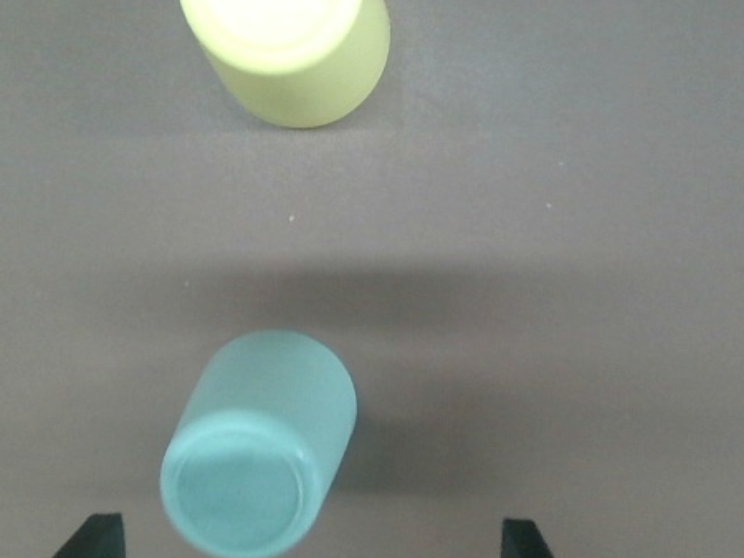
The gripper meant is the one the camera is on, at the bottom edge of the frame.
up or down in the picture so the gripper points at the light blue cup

Up

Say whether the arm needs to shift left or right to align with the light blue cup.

Left

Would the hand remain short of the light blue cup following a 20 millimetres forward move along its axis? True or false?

True

